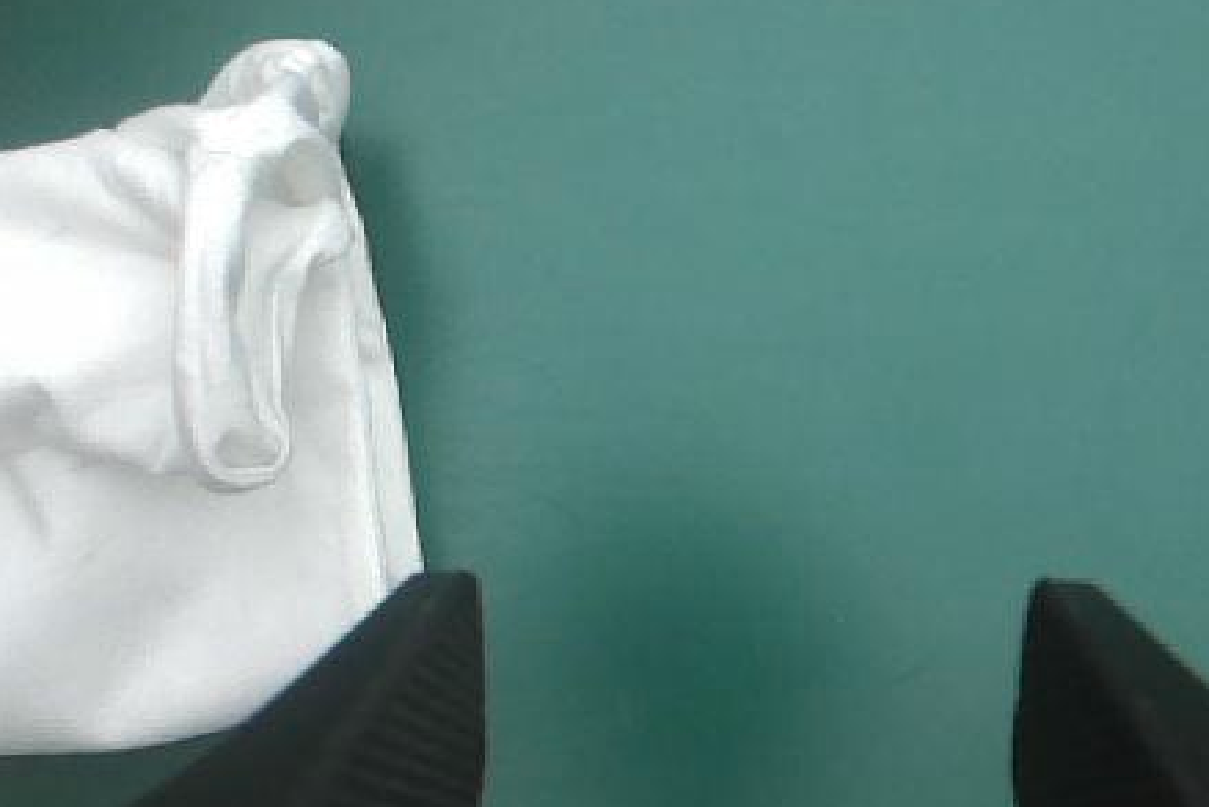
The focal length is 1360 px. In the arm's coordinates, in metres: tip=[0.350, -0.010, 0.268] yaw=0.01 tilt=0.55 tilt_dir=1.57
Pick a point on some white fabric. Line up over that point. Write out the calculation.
White fabric: pixel (136, 497)
Spot straight below the gripper: (725, 616)
Offset right in the image ≈ -0.119 m
Offset up in the image ≈ 0.022 m
Image right, in the arm's axes = (cos(yaw), sin(yaw)) = (cos(0.01), sin(0.01)) = (1.000, 0.010)
Image up, in the arm's axes = (-sin(yaw), cos(yaw)) = (-0.010, 1.000)
Move = offset right · image right + offset up · image up = -0.119 · (1.000, 0.010) + 0.022 · (-0.010, 1.000) = (-0.119, 0.021) m
Goal = tip + move = (0.350, -0.010) + (-0.119, 0.021) = (0.231, 0.011) m
Distance to move = √((-0.119)² + 0.021²) = 0.121 m
Lined up before the move (within 0.02 m)? 0.121 ≥ 0.02, so no
